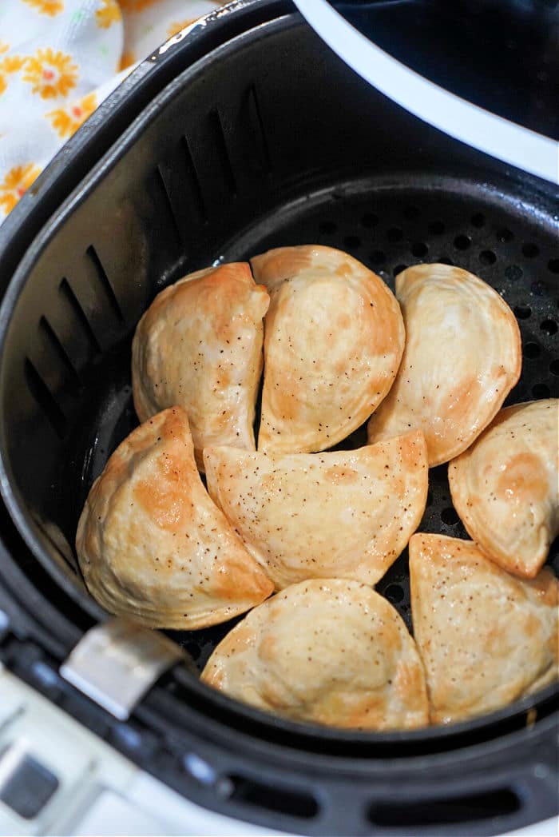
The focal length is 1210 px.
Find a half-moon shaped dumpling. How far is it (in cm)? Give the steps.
Location: (324, 659)
Edges: (220, 643), (422, 675)
Span in pixels = sqrt((422 - 220)**2 + (675 - 643)**2) = 205 px
Actual span ~ 7.8 cm
Distance = focal length * actual span / span in pixels = 1210 * 7.8 / 205 = 46.0 cm
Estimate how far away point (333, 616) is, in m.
0.468
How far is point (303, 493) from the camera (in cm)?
49.7
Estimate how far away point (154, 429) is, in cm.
50.9
